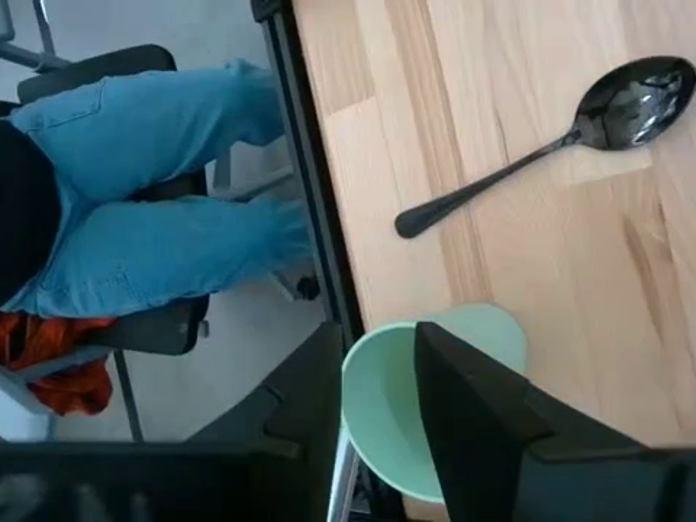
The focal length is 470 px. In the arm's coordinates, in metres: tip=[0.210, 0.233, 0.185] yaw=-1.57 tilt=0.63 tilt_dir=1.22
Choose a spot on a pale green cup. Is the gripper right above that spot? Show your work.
Pale green cup: at (382, 415)
Going straight down, the gripper lands at: (544, 251)
Error right in the picture ≈ -0.054 m
Error up in the picture ≈ -0.077 m
Picture right, in the arm's axes = (cos(yaw), sin(yaw)) = (cos(-1.57), sin(-1.57)) = (0.001, -1.000)
Picture up, in the arm's axes = (-sin(yaw), cos(yaw)) = (1.000, 0.001)
Move = error right × picture right + error up × picture up = -0.054 × (0.001, -1.000) + (-0.077) × (1.000, 0.001) = (-0.077, 0.054) m
Target = tip + move = (0.210, 0.233) + (-0.077, 0.054) = (0.133, 0.287) m
Distance to move = √((-0.077)² + 0.054²) = 0.094 m
Lined up (within 0.02 m)? 0.094 ≥ 0.02, so no
